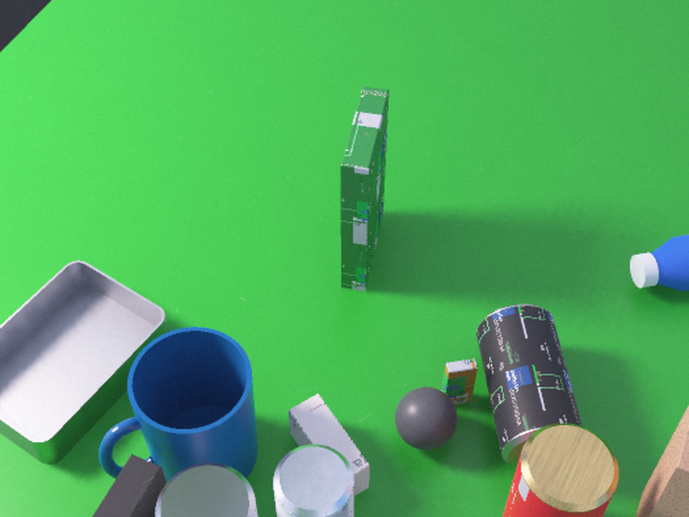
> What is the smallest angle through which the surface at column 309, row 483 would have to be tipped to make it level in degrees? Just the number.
0
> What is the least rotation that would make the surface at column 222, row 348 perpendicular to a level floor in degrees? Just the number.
1
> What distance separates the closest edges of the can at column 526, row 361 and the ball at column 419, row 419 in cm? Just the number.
2.9
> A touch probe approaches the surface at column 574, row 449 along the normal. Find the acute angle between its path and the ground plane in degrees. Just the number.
90
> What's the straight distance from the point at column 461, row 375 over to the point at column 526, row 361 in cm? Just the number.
5.4
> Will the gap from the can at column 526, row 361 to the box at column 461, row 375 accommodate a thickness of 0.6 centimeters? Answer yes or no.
Yes.
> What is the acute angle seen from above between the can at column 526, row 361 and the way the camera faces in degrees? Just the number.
5
